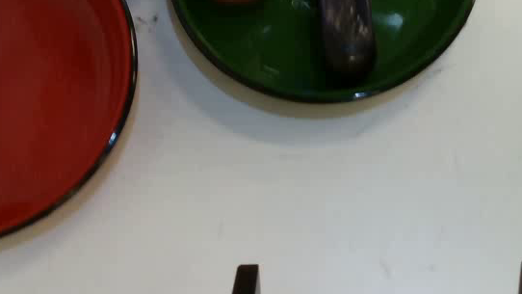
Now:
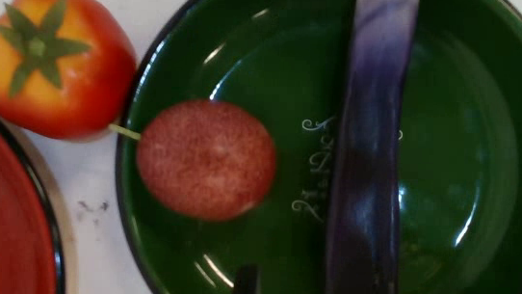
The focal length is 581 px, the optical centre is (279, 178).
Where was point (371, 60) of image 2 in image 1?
out of view
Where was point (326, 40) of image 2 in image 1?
out of view
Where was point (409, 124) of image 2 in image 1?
out of view
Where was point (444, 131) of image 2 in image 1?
out of view
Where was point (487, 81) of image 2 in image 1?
out of view
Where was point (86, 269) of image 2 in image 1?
[144, 62]
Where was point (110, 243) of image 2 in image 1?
[160, 43]
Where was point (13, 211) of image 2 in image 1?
[89, 23]
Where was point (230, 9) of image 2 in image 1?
out of view
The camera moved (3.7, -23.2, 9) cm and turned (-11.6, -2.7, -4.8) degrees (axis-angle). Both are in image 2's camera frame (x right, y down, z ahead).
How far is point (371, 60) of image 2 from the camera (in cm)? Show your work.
In image 1: out of view, so can't triangulate
Depth ≈ 28.1 cm
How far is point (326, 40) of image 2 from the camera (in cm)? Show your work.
In image 1: out of view, so can't triangulate
Depth ≈ 32.0 cm
